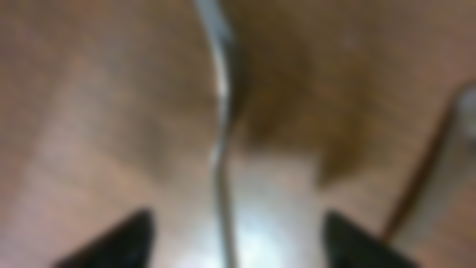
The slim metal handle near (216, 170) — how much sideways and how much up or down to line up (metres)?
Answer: 0.009 m to the left, 0.010 m up
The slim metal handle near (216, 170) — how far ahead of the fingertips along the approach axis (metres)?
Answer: 0.022 m
